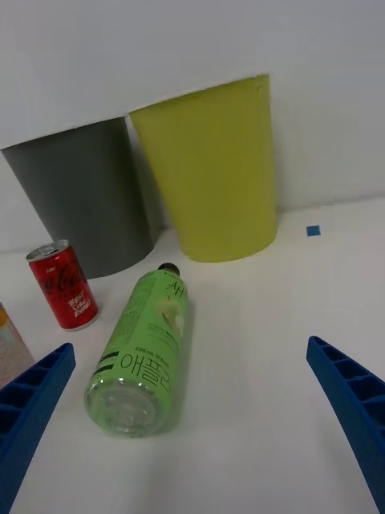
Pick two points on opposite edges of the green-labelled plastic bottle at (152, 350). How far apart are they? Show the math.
Actual span ≈ 6.3 cm
Edges: (108, 341), (180, 357)
Apparent span = sqrt((180 - 108)^2 + (357 - 341)^2) = 74 px
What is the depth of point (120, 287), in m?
0.48
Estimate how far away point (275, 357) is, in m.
0.28
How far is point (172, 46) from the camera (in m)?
0.50
